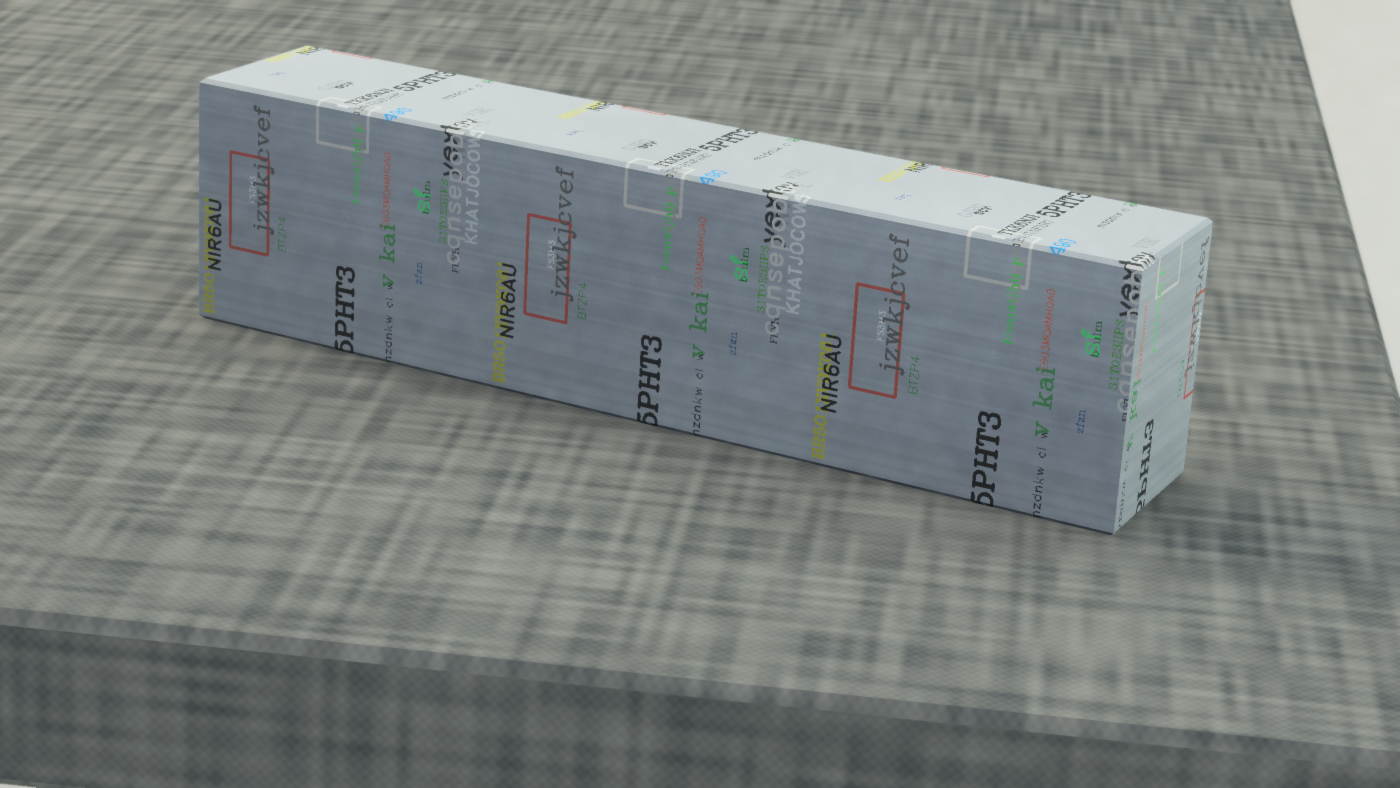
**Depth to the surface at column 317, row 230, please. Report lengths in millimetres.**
approx. 581 millimeters

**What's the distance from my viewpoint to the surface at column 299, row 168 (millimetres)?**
approx. 578 millimeters

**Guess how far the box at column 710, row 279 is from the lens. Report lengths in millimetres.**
approx. 543 millimeters

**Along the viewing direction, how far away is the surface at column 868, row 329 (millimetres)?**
approx. 531 millimeters

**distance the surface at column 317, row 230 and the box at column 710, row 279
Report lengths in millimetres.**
approx. 83 millimeters

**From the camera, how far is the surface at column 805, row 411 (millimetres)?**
approx. 542 millimeters

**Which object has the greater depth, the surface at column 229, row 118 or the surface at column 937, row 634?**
the surface at column 229, row 118

